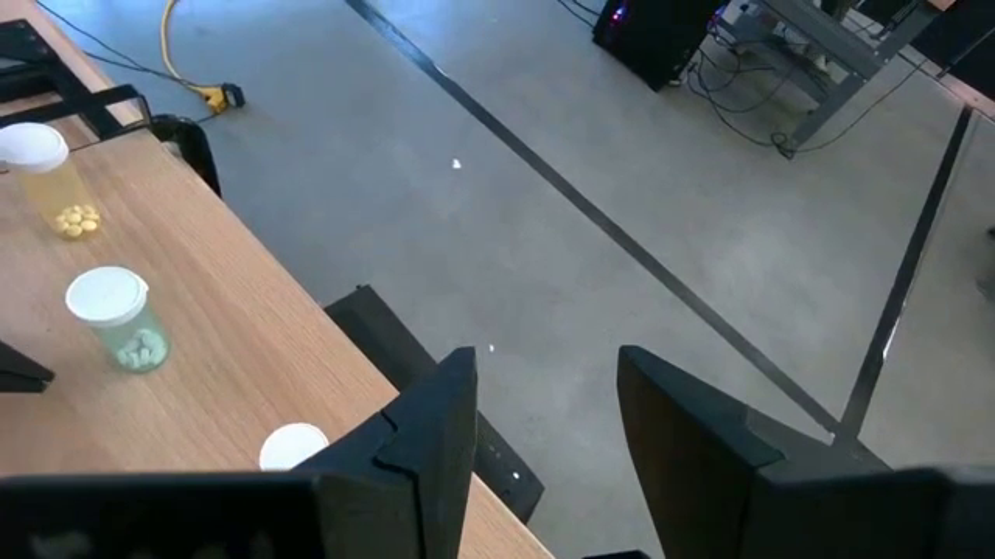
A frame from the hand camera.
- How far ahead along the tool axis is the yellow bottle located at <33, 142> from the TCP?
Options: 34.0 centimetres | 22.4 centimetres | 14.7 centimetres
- 14.7 centimetres
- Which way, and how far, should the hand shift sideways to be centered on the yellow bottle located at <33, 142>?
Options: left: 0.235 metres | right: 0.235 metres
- left: 0.235 metres
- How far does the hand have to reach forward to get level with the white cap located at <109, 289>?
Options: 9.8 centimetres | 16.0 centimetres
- 9.8 centimetres
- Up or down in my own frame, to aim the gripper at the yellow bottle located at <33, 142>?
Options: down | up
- up
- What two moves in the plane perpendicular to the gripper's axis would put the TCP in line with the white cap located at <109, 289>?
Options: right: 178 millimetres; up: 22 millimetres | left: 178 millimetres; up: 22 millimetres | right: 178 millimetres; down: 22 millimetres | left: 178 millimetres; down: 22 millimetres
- left: 178 millimetres; down: 22 millimetres
